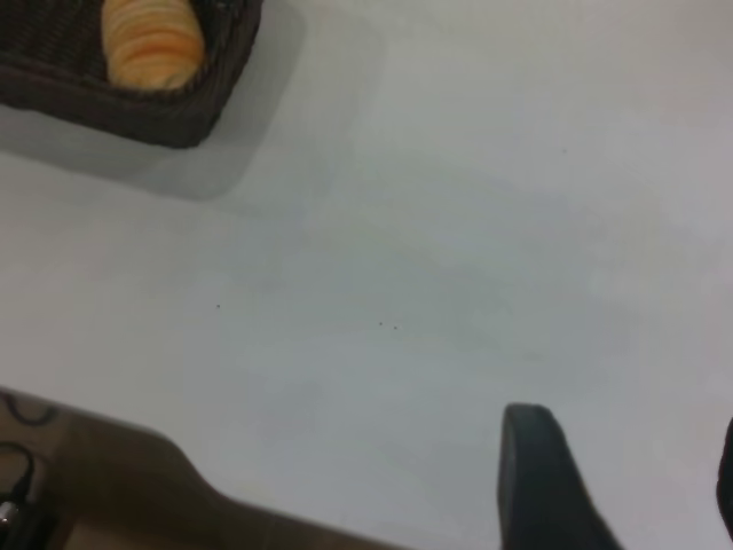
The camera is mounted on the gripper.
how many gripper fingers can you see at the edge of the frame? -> There are two dark gripper fingers in view.
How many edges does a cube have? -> A cube has 12 edges.
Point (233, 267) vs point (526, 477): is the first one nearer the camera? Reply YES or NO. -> NO
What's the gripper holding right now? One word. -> Nothing
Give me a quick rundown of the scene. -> A mostly bare white tabletop fills the view, with a dark woven basket in the top left corner holding a bread roll. Dark gripper fingers show at the lower right. Past the table edge at the bottom left there's a brownish area with some dark cable-like items.
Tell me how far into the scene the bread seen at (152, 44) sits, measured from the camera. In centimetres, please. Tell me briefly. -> It's roughly 44 cm from the lens.
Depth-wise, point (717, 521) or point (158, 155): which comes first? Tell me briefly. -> That would be point (717, 521).
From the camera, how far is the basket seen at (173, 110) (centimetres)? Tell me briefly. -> It's about 41 cm away.
